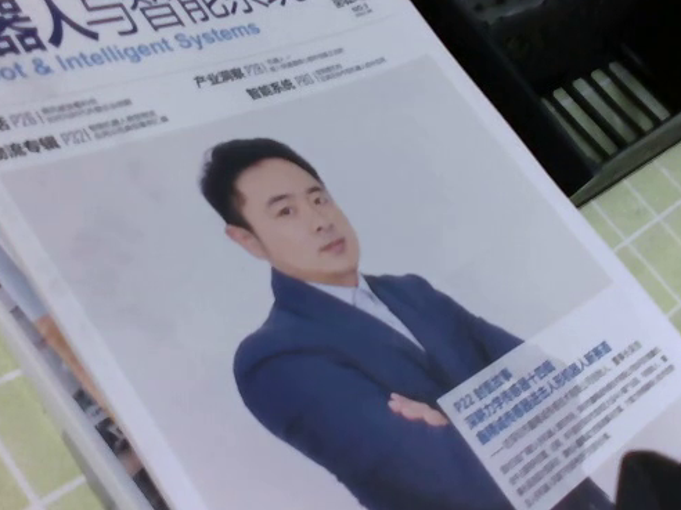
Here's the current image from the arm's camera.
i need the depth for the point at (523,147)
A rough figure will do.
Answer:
36cm.
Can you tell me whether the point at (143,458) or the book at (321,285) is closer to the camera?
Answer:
The point at (143,458).
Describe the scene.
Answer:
A magazine with Chinese and English text lies at an angle, its cover showing a dark-haired man in a blue suit with his arms crossed. Part of a pale green surface with a light grid pattern is visible around it. A black object with slots is at the top right, and a dark shape shows at the bottom right corner.
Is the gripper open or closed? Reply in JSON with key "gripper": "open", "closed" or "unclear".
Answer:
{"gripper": "unclear"}
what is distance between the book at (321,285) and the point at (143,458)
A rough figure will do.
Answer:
9cm.
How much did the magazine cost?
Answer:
Can't tell from the photo.
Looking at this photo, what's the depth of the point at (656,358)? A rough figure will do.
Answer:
33cm.
